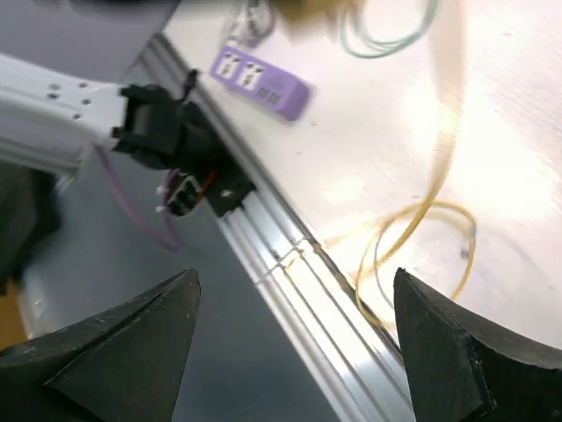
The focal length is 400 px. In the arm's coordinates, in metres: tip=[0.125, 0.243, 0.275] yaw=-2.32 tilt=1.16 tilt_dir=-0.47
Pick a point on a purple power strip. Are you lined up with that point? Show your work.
Purple power strip: at (278, 91)
Going straight down, the gripper lands at: (457, 299)
Error right in the picture ≈ -0.185 m
Error up in the picture ≈ 0.254 m
Picture right, in the arm's axes = (cos(yaw), sin(yaw)) = (cos(-2.32), sin(-2.32)) = (-0.681, -0.732)
Picture up, in the arm's axes = (-sin(yaw), cos(yaw)) = (0.732, -0.681)
Move = error right × picture right + error up × picture up = -0.185 × (-0.681, -0.732) + 0.254 × (0.732, -0.681) = (0.312, -0.038) m
Target = tip + move = (0.125, 0.243) + (0.312, -0.038) = (0.437, 0.205) m
Distance to move = √(0.312² + (-0.038)²) = 0.314 m
Lined up (within 0.02 m)? 0.314 ≥ 0.02, so no
